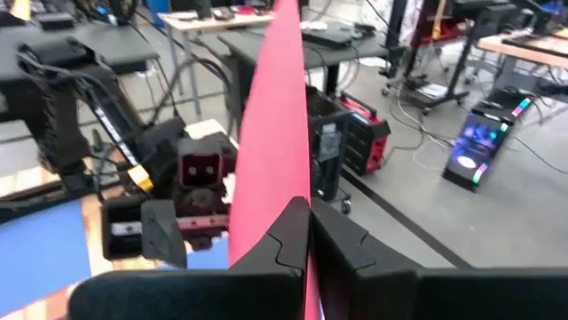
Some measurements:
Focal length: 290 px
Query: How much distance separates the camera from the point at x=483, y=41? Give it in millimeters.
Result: Estimated at 1753 millimeters.
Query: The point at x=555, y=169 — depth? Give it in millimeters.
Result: About 2012 millimeters from the camera.
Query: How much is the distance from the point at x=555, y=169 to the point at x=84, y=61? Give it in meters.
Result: ~2.736 meters
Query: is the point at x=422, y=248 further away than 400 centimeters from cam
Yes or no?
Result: No
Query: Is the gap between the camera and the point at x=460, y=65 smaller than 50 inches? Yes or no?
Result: No
